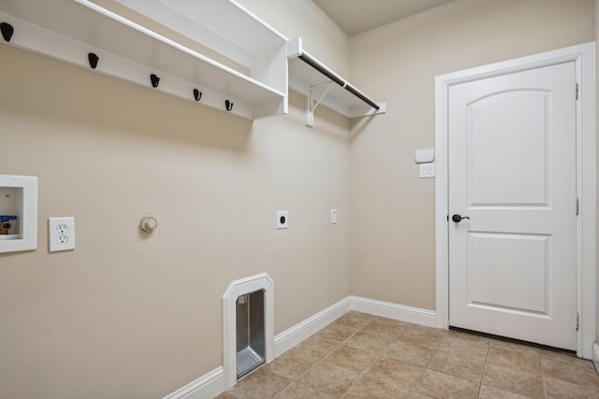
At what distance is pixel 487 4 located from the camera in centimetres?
238

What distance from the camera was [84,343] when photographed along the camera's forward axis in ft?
3.85

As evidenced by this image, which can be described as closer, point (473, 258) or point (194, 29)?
point (194, 29)

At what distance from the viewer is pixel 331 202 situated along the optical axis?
274 cm

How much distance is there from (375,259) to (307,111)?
1.46 m

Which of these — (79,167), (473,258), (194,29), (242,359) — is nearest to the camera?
(79,167)

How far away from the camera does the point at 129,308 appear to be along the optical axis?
131 cm

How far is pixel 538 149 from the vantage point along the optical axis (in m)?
2.21

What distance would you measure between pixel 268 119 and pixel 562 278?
227cm

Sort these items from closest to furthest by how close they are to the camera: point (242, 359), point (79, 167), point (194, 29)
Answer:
point (79, 167)
point (194, 29)
point (242, 359)

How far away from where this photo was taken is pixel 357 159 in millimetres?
3002

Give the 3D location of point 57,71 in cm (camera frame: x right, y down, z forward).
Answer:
(-84, -45, 110)

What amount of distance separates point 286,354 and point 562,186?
2.18m

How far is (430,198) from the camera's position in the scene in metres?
2.62

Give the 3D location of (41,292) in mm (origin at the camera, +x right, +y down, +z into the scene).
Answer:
(-874, 314, 1068)

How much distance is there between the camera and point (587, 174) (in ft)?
6.70

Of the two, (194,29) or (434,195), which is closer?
(194,29)

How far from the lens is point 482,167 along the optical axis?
7.90ft

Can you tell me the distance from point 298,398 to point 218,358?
1.53 ft

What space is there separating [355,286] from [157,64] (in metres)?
2.45

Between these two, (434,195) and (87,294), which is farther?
(434,195)

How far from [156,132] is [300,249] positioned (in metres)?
1.32

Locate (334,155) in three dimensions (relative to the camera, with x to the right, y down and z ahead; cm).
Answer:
(31, -39, 279)
